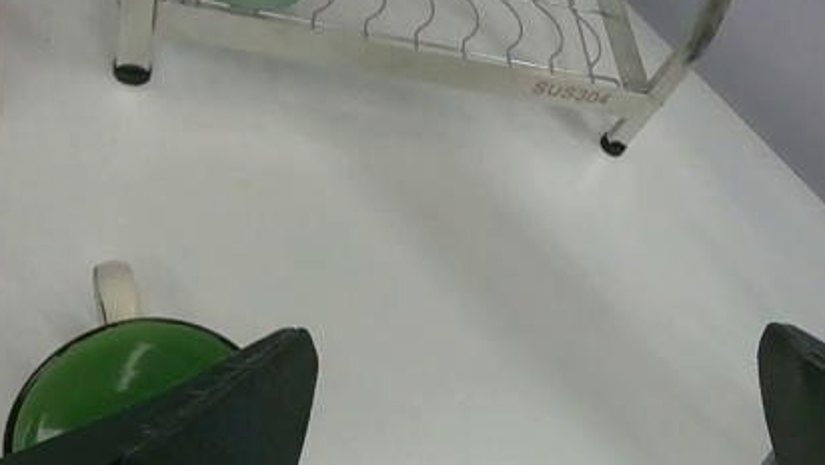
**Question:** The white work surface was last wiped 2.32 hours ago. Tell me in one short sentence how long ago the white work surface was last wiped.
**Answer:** It was last wiped 2.32 hours ago.

**Question:** Check whether the green-lined cup at <111, 377> sits less than 0.2 meters away from the jaw tips. Reply YES or NO.
**Answer:** NO

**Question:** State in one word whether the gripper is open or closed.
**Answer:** Open

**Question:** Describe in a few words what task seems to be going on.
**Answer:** Putting dishes on a rack

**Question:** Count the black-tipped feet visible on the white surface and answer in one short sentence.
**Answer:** There are two black-tipped feet visible.

